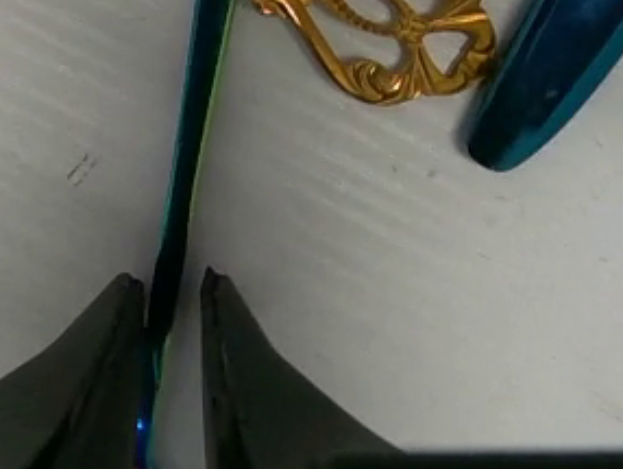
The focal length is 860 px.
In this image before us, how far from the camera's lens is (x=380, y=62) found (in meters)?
0.13

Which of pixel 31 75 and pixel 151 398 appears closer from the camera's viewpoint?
pixel 31 75

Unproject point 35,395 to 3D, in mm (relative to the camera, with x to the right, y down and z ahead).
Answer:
(-29, 17, 89)

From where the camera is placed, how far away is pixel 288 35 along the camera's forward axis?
12.5cm

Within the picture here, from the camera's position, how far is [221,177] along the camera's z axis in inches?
5.26

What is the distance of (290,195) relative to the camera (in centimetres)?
13.5

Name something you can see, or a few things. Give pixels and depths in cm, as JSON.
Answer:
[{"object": "iridescent spoon", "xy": [218, 35], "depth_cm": 12.5}]

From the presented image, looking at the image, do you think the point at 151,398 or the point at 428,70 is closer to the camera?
the point at 428,70

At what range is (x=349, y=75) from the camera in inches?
4.98

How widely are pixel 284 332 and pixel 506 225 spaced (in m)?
0.04

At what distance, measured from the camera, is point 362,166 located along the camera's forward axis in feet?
0.44

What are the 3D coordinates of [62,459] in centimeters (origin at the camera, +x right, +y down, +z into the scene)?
(-2.2, 2.0, 7.3)

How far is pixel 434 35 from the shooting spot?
4.97 inches

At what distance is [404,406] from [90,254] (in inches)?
2.35

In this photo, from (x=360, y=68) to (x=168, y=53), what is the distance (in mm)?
29

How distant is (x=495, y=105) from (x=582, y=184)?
0.80 inches

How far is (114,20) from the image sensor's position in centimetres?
12.3
